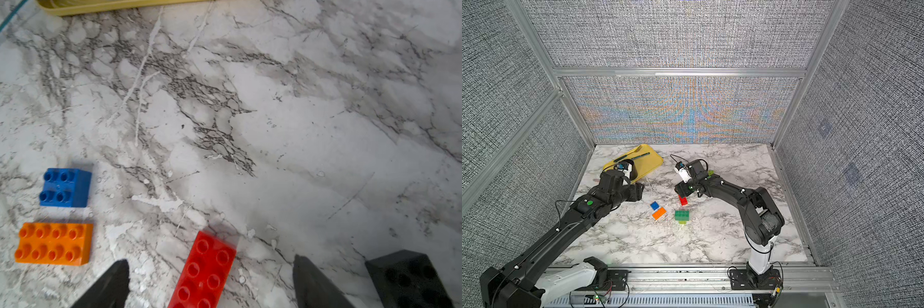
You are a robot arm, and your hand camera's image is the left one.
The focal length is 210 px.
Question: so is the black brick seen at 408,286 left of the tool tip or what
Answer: nope

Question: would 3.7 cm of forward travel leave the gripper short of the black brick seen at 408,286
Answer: nope

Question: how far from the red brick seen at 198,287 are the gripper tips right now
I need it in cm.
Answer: Approximately 7 cm.

